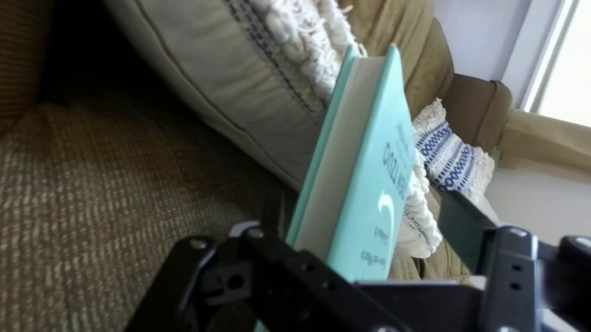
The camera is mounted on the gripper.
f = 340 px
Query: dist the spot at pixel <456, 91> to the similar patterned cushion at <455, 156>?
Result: about 32.5 cm
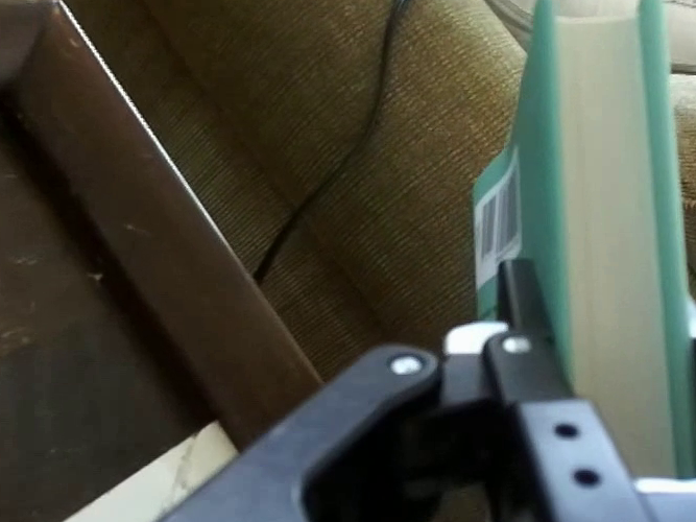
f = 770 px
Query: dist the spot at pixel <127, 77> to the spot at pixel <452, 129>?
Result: about 29.4 cm
